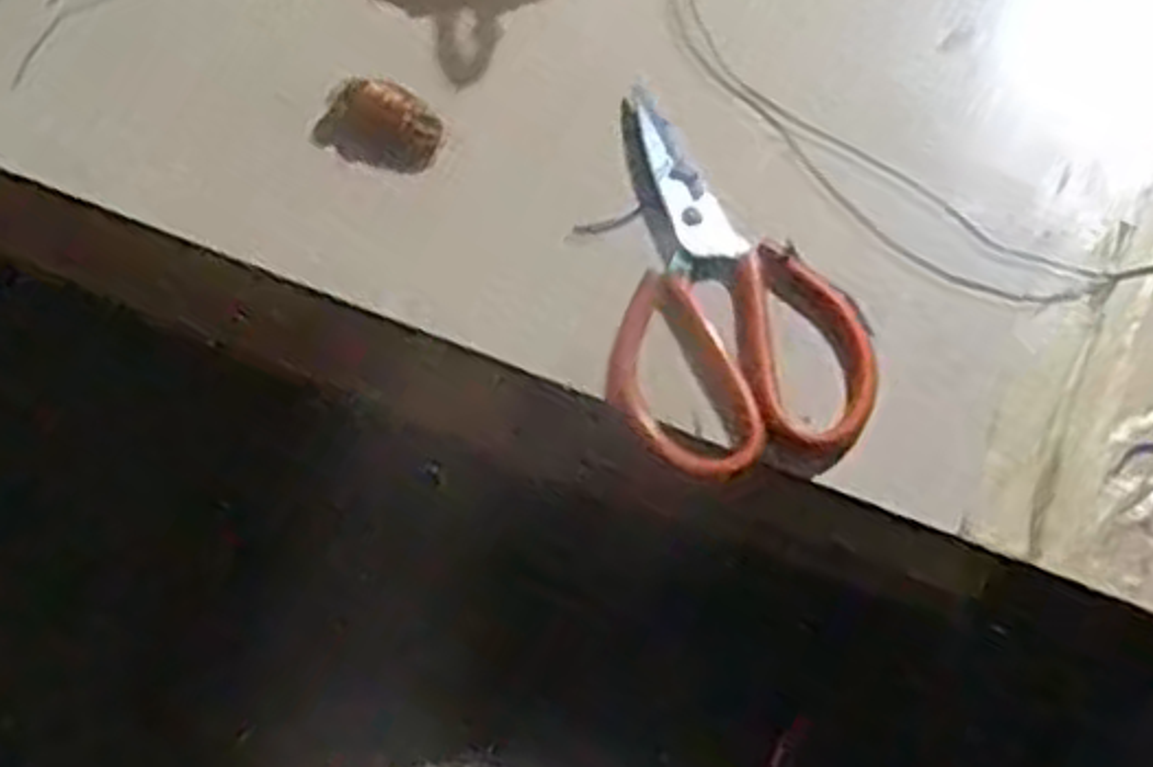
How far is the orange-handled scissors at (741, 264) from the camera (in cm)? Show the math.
Opposite edges: (621, 134), (879, 389)
Actual size parallel to the image plane: about 16.2 cm
Apparent size = sqrt((879 - 621)^2 + (389 - 134)^2) = 363 px
Focal length: about 1300 px
Depth = focal length * actual size / apparent size = 1300 * 16.2 / 363 = 58.0 cm
